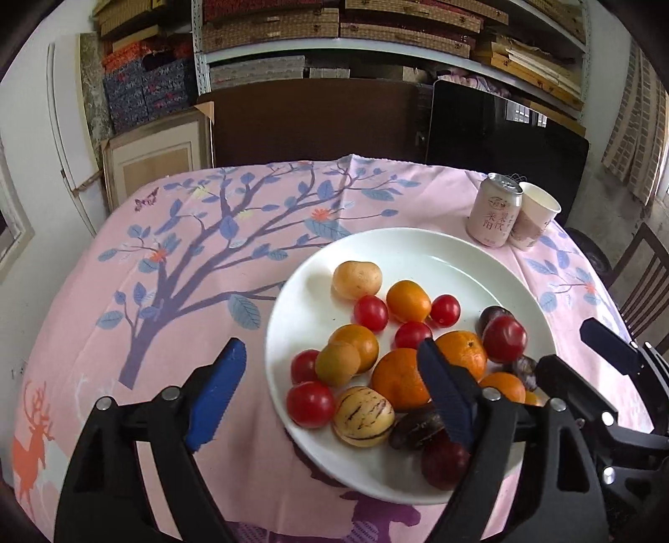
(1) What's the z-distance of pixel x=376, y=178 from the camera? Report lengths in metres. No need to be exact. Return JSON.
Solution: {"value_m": 0.41}
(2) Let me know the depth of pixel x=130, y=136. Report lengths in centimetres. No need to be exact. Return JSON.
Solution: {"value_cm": 77}
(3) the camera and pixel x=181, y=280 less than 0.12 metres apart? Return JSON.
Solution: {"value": false}
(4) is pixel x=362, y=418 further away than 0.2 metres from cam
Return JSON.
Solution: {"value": false}
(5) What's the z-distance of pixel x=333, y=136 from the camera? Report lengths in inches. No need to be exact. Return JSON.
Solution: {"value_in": 36}
